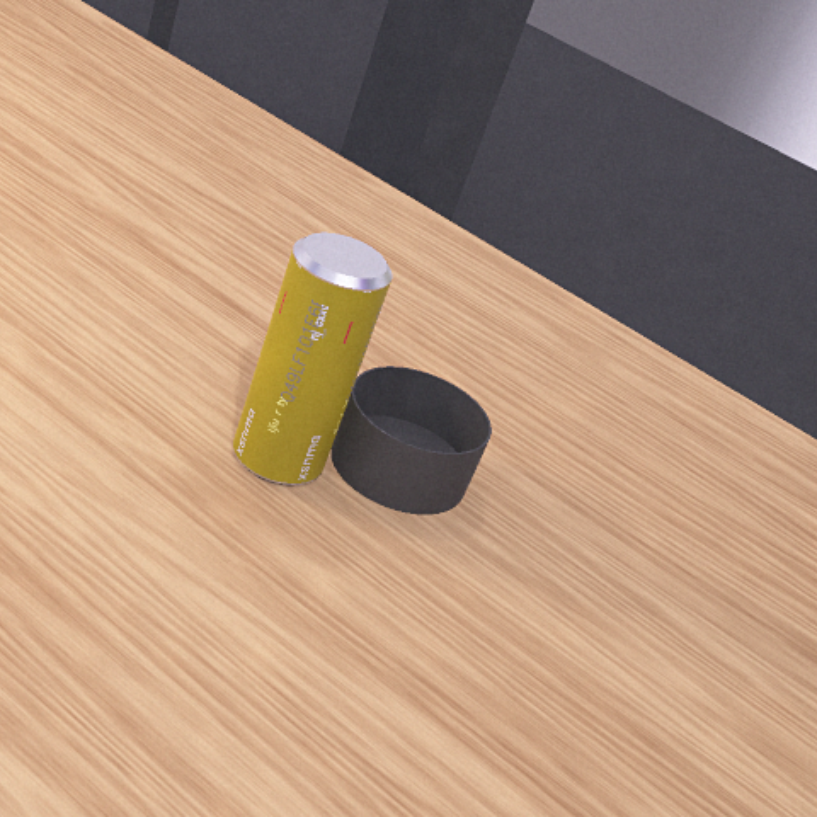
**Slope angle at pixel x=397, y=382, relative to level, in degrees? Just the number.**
90

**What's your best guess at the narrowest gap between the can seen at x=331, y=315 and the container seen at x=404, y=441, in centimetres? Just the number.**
0.7

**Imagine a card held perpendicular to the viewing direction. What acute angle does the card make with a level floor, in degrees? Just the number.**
59

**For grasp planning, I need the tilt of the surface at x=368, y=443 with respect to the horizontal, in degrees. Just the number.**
90

